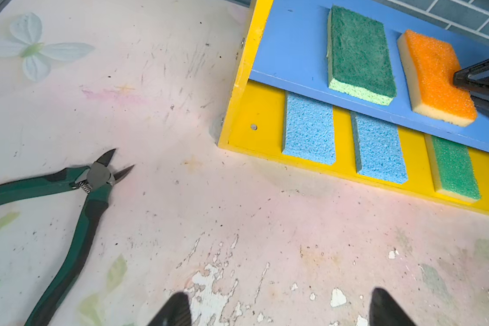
If I slice the image with a vertical cut through the gripper, which piece, right or left, would contain the light blue sponge at [309, 128]?
=> right
If air were blown at the small green sponge at [356, 41] from the photo's middle outward, which way would the small green sponge at [356, 41] be pushed, right or left?
=> right
If a line-scan sensor read this frame column by column starting from the right edge, which would it capture first, the light blue sponge at [309, 128] or the orange sponge at [441, 101]?
=> the orange sponge
Which direction, left or right from the camera's perspective, does the orange sponge at [441, 101] travel if someone pushes it directly toward the small green sponge at [356, 41]?
=> left
